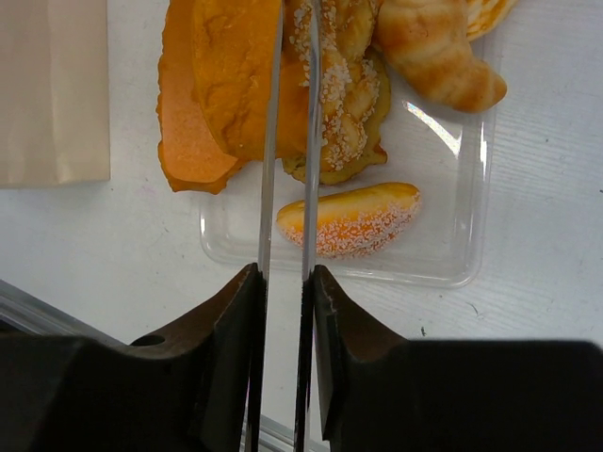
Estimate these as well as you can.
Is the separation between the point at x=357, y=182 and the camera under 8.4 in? no
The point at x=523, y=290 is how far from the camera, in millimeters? 281 mm
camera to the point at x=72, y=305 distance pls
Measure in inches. 18.1 in
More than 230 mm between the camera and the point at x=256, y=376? no
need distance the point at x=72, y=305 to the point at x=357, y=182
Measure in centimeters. 39.2 cm
